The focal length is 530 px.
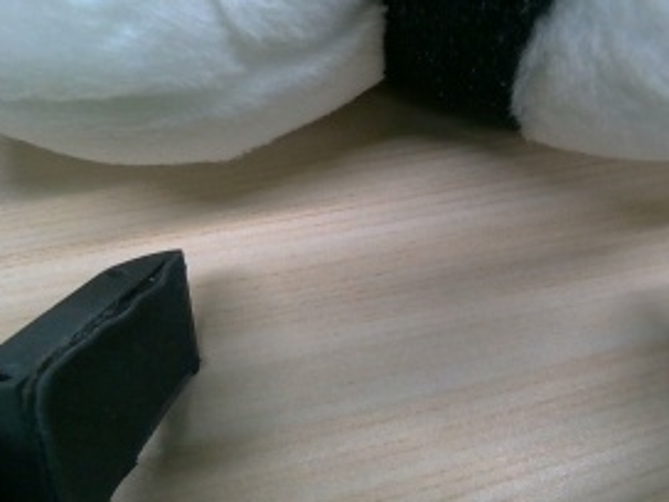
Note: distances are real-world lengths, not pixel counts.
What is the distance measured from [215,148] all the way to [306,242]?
0.03m

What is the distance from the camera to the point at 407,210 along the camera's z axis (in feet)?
0.38

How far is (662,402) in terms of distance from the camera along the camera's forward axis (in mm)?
94

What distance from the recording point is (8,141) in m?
0.13

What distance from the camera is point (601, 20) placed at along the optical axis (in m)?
0.06

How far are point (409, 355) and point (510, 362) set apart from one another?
20 millimetres

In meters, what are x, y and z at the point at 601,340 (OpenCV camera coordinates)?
(0.053, 0.018, 0.099)

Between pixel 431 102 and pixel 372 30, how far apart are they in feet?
0.15

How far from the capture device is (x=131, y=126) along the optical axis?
0.252 feet

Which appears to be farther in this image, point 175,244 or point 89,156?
point 175,244

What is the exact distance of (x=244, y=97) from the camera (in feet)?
0.25

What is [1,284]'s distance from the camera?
118 mm

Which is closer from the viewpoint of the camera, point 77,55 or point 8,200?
point 77,55

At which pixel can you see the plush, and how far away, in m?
(254,62), 0.072 m

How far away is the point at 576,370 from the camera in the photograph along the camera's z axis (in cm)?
9.8

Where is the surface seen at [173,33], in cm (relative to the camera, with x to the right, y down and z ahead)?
(-1.8, -2.5, 6.4)

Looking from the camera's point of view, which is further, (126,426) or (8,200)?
(8,200)

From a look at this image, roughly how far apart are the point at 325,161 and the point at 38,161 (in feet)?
0.21
